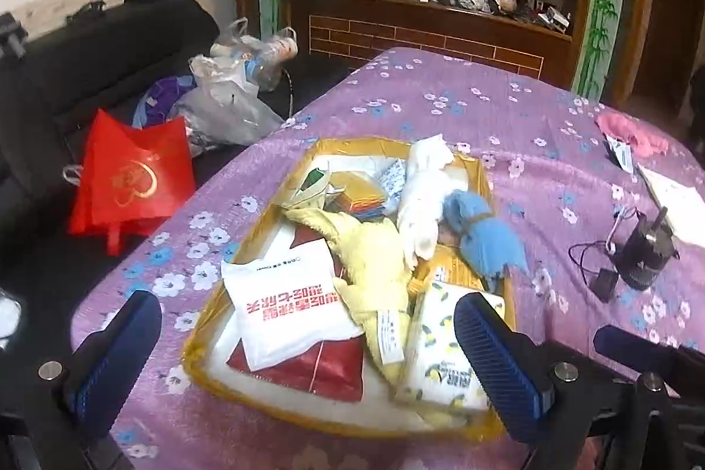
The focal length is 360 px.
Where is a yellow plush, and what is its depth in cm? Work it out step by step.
Pixel: (369, 249)
Edge pixels: (341, 297), (404, 259)
Size in pixels = √((404 − 341)² + (297 − 259)²) = 74 px
Real size ≈ 4.8 cm
Distance from the camera = focal length × real size ÷ size in pixels = 360 × 4.8 ÷ 74 = 23.4 cm
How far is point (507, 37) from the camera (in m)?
1.098
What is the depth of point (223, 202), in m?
0.358
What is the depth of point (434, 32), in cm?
121.2
